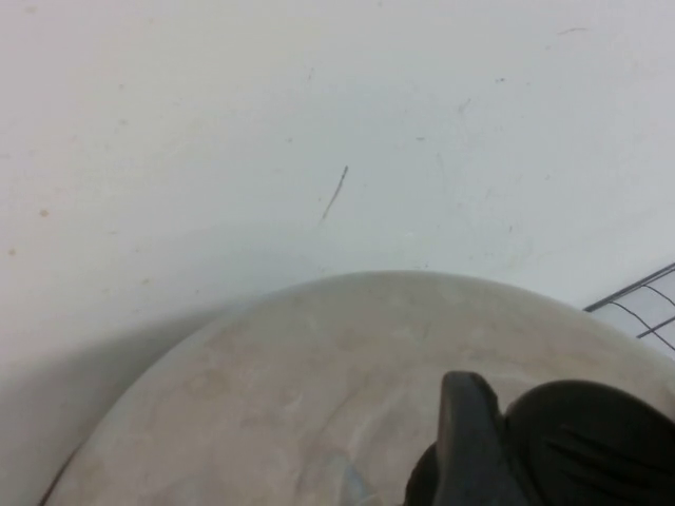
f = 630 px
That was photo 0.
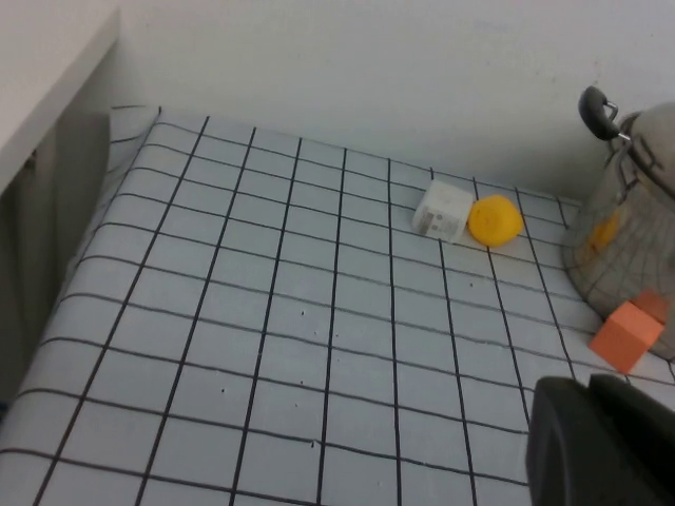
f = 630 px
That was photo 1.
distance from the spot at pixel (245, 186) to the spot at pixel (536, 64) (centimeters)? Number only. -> 31.3
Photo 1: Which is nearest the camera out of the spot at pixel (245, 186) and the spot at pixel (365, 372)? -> spot at pixel (365, 372)
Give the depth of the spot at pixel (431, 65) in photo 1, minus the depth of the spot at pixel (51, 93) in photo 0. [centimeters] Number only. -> 45.1
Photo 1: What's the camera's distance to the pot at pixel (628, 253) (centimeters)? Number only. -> 52.1
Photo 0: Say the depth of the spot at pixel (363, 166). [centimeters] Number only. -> 26.3
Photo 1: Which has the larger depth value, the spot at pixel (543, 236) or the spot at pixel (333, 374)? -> spot at pixel (543, 236)
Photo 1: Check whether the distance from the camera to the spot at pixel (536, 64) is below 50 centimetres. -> No
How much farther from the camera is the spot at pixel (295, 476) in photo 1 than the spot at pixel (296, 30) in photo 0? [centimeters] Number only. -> 14.6
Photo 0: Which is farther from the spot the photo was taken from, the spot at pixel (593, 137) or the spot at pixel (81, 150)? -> spot at pixel (593, 137)
